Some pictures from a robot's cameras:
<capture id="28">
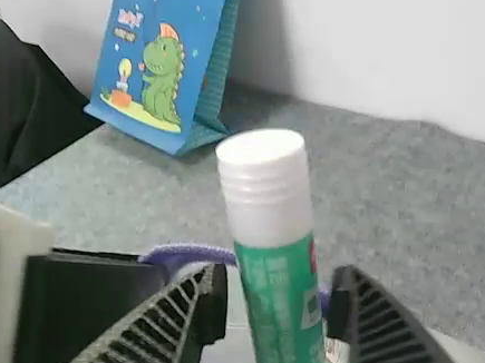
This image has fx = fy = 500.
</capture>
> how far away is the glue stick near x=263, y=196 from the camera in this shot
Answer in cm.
11.2 centimeters
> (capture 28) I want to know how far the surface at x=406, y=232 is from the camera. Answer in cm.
38.9 centimeters
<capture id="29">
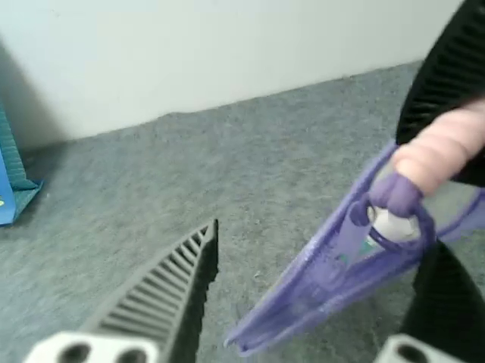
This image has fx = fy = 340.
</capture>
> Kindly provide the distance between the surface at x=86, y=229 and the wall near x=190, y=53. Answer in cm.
26.9 centimeters
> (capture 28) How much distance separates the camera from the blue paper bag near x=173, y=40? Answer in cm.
54.4 centimeters
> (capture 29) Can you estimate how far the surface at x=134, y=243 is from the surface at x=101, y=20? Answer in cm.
28.1 centimeters
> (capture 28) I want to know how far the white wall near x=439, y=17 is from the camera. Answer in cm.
42.4 centimeters
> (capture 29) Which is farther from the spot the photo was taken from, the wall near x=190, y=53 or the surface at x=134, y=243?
the wall near x=190, y=53
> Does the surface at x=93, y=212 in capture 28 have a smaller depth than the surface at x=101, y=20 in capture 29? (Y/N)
N
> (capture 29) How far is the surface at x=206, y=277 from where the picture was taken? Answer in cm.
11.1 centimeters
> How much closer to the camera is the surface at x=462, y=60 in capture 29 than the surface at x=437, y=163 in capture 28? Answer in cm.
34.0 centimeters
